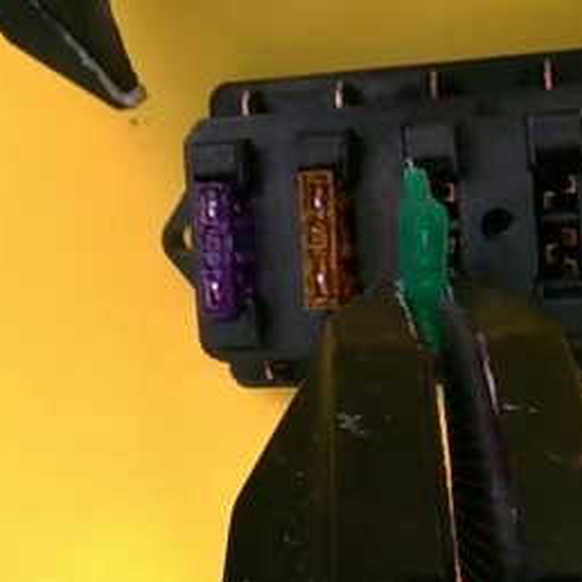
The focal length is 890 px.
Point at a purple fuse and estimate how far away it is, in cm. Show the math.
Pixel: (222, 228)
Edges: (223, 181), (223, 319)
Size in pixels = 319 - 181 = 138 px
Physical size ≈ 1.9 cm
Distance = focal length * physical size / size in pixels = 890 * 1.9 / 138 = 12.3 cm
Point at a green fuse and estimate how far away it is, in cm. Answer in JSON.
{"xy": [422, 224], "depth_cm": 10.9}
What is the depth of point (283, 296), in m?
0.126
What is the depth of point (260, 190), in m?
0.125
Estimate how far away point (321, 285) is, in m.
0.122
